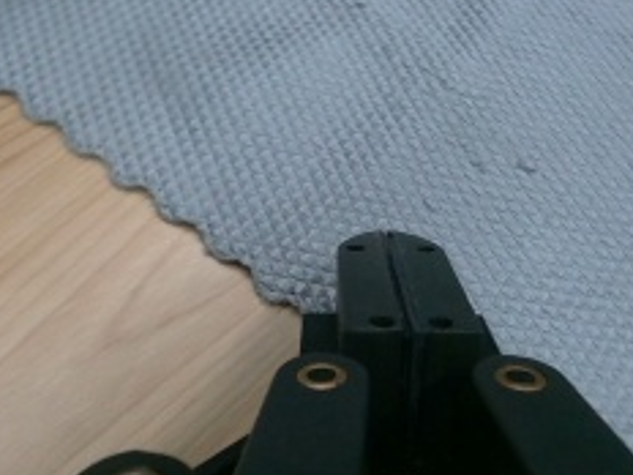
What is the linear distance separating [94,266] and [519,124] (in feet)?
0.34

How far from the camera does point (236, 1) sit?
0.15m

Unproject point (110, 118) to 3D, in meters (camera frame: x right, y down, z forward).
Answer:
(-0.041, -0.024, 0.119)

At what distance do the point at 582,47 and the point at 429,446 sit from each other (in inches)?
5.36

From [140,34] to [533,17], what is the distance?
0.11 m

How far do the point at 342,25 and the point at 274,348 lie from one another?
88 mm

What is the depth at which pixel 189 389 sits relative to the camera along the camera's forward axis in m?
0.11

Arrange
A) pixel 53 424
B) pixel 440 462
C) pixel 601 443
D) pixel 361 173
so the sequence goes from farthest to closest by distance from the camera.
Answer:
pixel 361 173 → pixel 53 424 → pixel 440 462 → pixel 601 443

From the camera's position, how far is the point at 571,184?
0.14 metres

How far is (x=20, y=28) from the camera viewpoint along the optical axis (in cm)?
13.5

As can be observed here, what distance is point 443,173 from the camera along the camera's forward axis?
129 mm

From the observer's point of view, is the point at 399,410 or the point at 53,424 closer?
the point at 399,410

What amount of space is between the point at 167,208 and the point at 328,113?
4.4cm

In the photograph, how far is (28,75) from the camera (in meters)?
0.13

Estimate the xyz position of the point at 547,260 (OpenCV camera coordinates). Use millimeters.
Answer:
(47, 5, 121)

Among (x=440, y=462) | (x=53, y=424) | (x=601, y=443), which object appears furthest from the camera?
(x=53, y=424)

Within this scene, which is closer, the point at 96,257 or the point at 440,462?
the point at 440,462

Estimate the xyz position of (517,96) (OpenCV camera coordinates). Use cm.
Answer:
(5.2, -3.6, 15.3)

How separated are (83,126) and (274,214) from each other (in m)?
0.05

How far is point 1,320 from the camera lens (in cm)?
10.9

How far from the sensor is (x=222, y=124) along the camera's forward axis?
121mm

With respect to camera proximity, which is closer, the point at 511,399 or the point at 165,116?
the point at 511,399

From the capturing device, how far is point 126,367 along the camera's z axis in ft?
0.35
